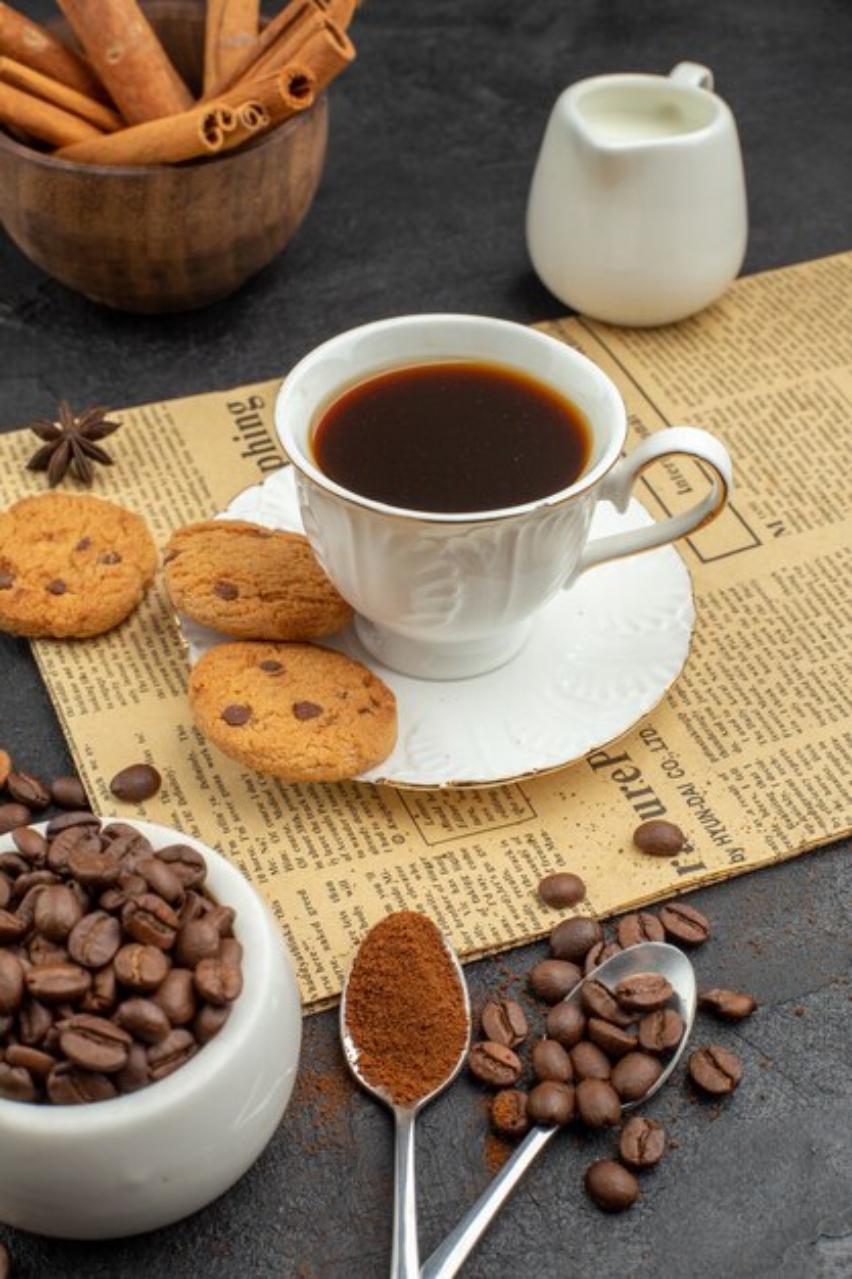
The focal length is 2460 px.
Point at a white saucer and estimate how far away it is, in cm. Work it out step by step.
Pixel: (540, 685)
Opposite edges: (193, 656), (683, 665)
Apparent size = sqrt((683 - 193)^2 + (665 - 656)^2) = 490 px
True size ≈ 12.9 cm
Depth = focal length * true size / apparent size = 2460 * 12.9 / 490 = 64.8 cm
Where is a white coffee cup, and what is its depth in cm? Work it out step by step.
Pixel: (472, 552)
Opposite edges: (305, 515), (730, 479)
Apparent size = sqrt((730 - 305)^2 + (515 - 479)^2) = 427 px
True size ≈ 10.9 cm
Depth = focal length * true size / apparent size = 2460 * 10.9 / 427 = 62.8 cm
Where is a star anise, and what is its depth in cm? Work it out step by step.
Pixel: (72, 444)
Opposite edges: (27, 468), (107, 417)
Apparent size = sqrt((107 - 27)^2 + (468 - 417)^2) = 95 px
True size ≈ 2.8 cm
Depth = focal length * true size / apparent size = 2460 * 2.8 / 95 = 72.5 cm
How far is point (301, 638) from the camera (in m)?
0.647
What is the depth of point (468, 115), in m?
0.895
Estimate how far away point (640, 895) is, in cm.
61.6
